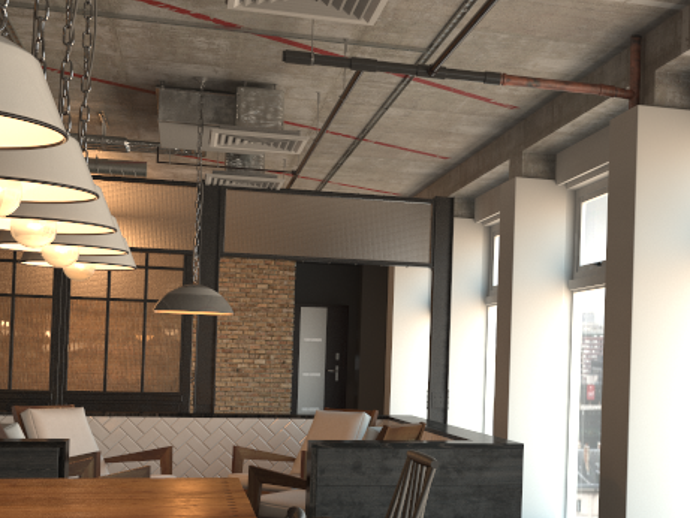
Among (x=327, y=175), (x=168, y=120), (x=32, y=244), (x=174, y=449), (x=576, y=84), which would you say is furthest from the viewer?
(x=327, y=175)

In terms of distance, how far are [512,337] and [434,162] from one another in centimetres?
280

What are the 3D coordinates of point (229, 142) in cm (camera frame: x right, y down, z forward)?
(-73, -77, 887)

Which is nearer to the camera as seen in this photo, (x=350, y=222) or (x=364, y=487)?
(x=364, y=487)

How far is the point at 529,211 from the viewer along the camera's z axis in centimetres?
929

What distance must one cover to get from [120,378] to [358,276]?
6.55 m

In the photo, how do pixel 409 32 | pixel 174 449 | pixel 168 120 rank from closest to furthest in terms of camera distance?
pixel 409 32, pixel 168 120, pixel 174 449

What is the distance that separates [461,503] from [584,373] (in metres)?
2.42

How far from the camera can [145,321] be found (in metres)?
11.9

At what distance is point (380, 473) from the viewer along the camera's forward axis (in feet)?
22.4

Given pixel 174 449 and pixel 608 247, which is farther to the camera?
pixel 174 449

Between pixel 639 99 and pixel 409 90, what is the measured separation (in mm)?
2208

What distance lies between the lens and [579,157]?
8769 mm

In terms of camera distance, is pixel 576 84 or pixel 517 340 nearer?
pixel 576 84

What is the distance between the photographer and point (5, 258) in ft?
38.9

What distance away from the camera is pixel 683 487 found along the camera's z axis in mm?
6399

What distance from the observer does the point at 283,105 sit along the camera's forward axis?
8.71 meters

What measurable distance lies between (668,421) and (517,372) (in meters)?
2.80

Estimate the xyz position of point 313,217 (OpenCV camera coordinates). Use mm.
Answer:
(-232, -348, 11133)

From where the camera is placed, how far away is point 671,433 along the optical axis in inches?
252

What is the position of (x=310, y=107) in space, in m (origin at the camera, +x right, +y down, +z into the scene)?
(-0.21, -1.09, 9.42)

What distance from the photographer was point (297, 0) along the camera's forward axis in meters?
5.30

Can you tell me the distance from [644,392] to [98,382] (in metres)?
6.59
